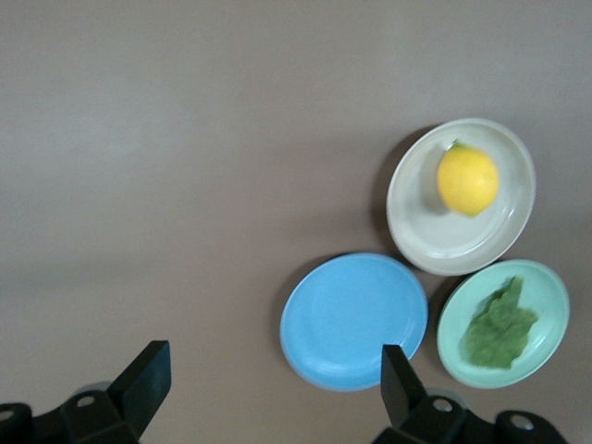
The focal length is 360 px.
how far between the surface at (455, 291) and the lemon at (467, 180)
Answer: 16.2 cm
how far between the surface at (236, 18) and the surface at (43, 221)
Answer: 32.5 cm
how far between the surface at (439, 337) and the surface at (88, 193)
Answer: 49.1 cm
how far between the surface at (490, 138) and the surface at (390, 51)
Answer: 16.4 cm
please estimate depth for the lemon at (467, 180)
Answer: 40.6 cm
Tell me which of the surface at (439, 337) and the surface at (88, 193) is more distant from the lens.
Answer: The surface at (439, 337)
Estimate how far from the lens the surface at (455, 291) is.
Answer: 48.4 cm
